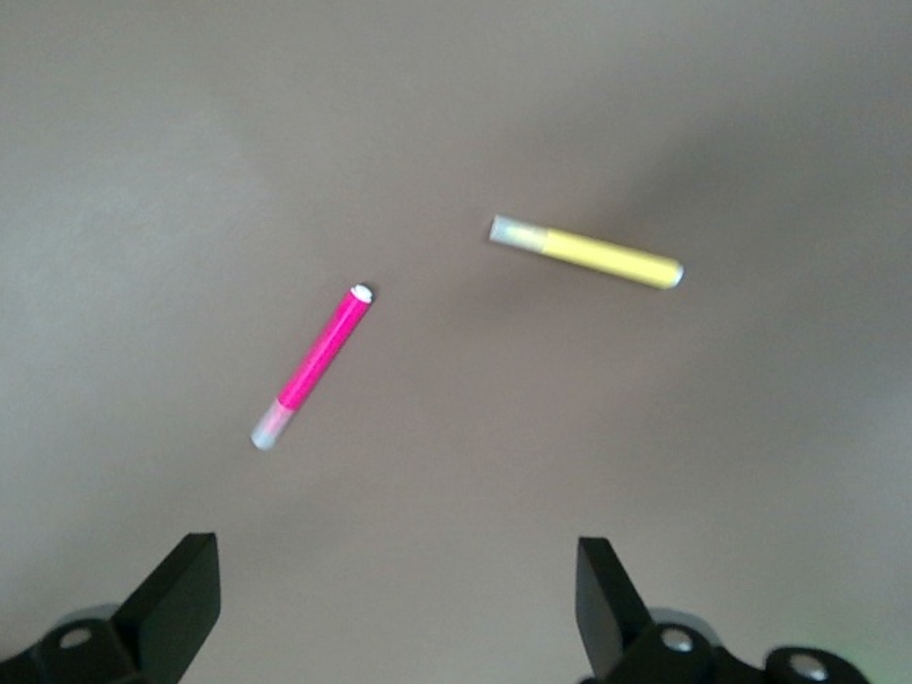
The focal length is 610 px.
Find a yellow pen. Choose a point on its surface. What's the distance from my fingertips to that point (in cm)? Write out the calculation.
Where the fingertips would meet: at (404, 552), depth ≈ 16.4 cm
Yellow pen: at (651, 269), depth ≈ 40.8 cm
Forward = object depth − fingertip depth = 40.8 − 16.4 = 24.4 cm
Right of the fingertips ≈ 15.0 cm
Down from the fingertips ≈ -10.1 cm
Distance = √(forward² + right² + down²) = √(24.4² + 15.0² + (-10.1)²) = 30.4 cm
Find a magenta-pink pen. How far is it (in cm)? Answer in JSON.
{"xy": [354, 305], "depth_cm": 39.8}
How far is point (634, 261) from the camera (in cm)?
40.6
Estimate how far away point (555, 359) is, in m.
0.428
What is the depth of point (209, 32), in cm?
35.1
